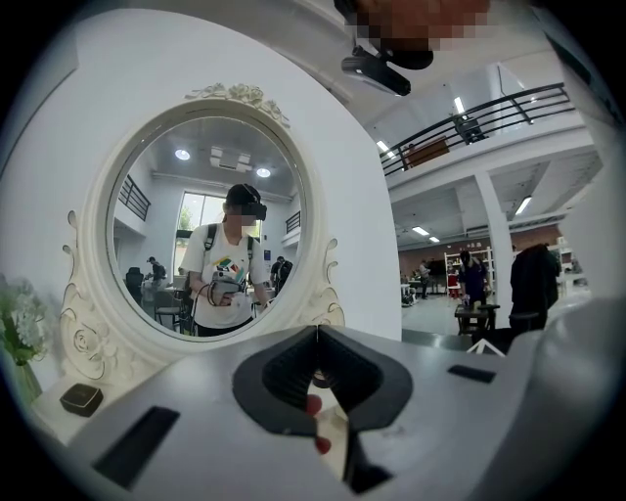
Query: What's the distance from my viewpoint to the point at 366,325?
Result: 47.6 centimetres
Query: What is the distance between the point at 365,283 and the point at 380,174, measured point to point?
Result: 73.4 centimetres
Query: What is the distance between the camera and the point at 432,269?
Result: 538.0 centimetres
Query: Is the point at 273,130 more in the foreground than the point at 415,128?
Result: yes
